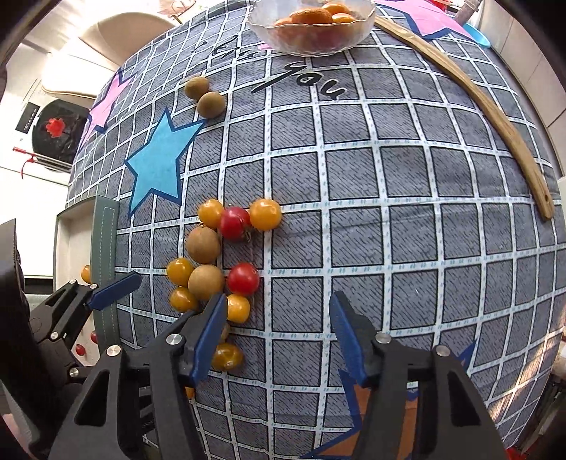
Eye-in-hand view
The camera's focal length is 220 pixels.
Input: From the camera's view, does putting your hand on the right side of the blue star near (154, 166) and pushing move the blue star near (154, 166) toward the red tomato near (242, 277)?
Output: no
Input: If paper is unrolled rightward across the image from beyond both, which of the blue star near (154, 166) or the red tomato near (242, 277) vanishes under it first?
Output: the blue star
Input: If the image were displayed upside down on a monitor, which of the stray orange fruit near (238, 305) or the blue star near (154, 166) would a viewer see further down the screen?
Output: the blue star
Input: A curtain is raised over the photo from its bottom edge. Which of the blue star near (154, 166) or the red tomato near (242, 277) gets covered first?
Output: the red tomato
